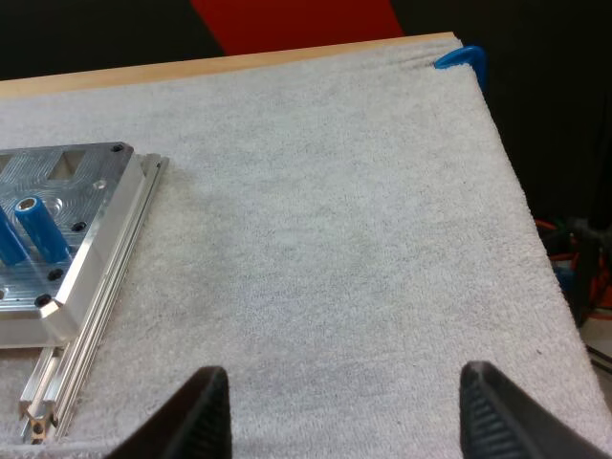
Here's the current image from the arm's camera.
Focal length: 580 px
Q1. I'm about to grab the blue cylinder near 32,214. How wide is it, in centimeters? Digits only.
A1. 1.7

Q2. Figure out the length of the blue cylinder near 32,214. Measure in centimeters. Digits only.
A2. 4.8

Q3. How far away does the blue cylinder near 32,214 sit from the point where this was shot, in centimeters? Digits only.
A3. 38.4

